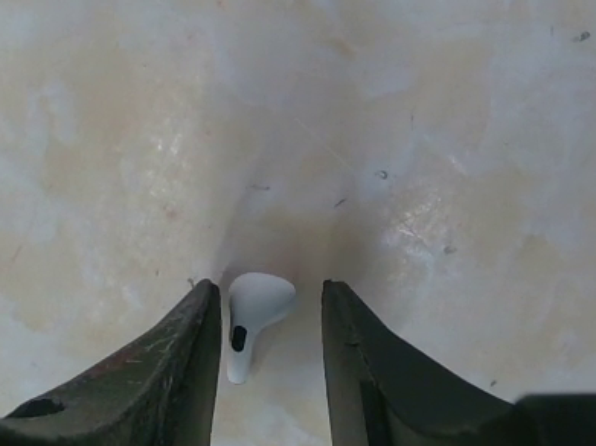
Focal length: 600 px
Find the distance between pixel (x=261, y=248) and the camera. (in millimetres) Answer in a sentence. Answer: The distance between the lens and pixel (x=261, y=248) is 150 millimetres.
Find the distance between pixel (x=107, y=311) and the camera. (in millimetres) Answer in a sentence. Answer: The distance between the lens and pixel (x=107, y=311) is 156 millimetres.
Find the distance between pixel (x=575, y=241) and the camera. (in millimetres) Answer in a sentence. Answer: The distance between the lens and pixel (x=575, y=241) is 150 millimetres.
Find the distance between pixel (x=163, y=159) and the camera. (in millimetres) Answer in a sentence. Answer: The distance between the lens and pixel (x=163, y=159) is 143 millimetres.
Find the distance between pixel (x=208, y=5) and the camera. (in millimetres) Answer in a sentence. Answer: The distance between the lens and pixel (x=208, y=5) is 132 millimetres.
